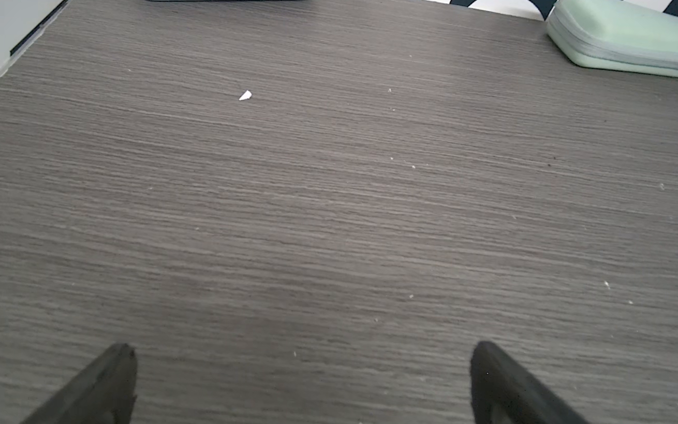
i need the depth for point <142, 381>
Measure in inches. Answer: 5.6 inches
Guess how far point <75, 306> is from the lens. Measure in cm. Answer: 14.9 centimetres
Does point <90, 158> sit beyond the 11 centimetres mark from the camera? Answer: Yes
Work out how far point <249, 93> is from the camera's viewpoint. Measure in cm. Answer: 24.0 centimetres
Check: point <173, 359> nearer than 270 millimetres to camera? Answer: Yes
